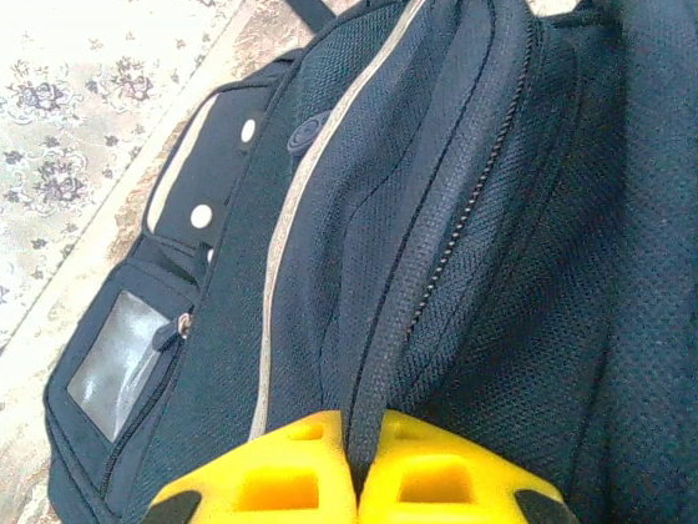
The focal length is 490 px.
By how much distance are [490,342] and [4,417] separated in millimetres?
478

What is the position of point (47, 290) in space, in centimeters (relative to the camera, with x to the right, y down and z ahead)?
(-28.2, 2.6, 45.4)

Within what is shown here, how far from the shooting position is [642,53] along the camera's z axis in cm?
8.4

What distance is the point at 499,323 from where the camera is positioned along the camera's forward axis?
0.093m

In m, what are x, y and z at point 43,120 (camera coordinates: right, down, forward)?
(-0.253, -0.117, 0.398)

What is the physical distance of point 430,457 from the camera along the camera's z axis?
7.2 cm

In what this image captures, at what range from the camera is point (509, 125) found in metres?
0.089

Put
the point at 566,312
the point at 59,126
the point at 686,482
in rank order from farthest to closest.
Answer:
1. the point at 59,126
2. the point at 566,312
3. the point at 686,482

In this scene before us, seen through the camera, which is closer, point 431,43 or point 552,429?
point 552,429

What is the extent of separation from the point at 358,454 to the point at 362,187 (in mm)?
62

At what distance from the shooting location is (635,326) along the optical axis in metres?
0.076

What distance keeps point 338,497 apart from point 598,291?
59 millimetres

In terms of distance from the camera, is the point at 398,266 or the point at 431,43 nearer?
the point at 398,266

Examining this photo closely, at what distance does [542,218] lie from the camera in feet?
0.312

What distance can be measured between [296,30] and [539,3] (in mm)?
214

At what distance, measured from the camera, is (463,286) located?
89 mm

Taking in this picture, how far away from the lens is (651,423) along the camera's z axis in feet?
0.238

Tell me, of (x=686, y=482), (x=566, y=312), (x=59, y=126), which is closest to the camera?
(x=686, y=482)

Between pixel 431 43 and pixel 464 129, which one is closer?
pixel 464 129

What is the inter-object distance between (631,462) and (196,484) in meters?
0.064

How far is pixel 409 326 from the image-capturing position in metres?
0.080

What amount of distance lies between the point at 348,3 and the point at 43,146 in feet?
0.973

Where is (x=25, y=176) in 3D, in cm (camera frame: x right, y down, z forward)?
(-27.3, -7.2, 40.7)
